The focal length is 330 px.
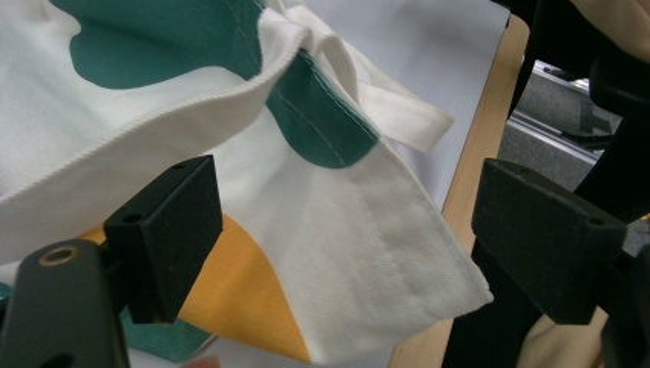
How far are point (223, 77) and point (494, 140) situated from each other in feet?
0.73

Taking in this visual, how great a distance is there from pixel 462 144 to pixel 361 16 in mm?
164

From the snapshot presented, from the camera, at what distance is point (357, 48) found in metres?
0.30

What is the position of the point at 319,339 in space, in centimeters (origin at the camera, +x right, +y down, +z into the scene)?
(-0.2, 7.1, 15.1)

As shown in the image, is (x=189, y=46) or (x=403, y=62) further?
(x=403, y=62)

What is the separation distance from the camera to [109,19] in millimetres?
210

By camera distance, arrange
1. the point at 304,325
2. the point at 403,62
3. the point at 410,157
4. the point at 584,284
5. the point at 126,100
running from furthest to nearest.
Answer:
the point at 403,62 > the point at 410,157 > the point at 126,100 > the point at 304,325 > the point at 584,284

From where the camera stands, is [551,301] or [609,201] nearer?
[551,301]

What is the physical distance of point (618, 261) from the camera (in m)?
0.07

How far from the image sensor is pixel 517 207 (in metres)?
0.09

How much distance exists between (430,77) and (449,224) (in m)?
0.14

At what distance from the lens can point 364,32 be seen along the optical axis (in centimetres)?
30.9

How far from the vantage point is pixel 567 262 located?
0.07 metres

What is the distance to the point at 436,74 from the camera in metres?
0.30

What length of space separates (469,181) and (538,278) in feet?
0.59

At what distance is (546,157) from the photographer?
117.0 centimetres

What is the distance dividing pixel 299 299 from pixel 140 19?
0.643 feet

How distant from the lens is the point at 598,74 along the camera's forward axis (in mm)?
289

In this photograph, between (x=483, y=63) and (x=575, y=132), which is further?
(x=575, y=132)

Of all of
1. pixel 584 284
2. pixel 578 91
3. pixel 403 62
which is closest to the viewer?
pixel 584 284

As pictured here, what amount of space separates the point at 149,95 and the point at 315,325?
17.2 cm

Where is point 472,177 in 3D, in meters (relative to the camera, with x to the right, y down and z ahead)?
(0.114, -0.005, 0.253)

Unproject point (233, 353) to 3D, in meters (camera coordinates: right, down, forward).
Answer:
(-0.043, 0.082, 0.159)
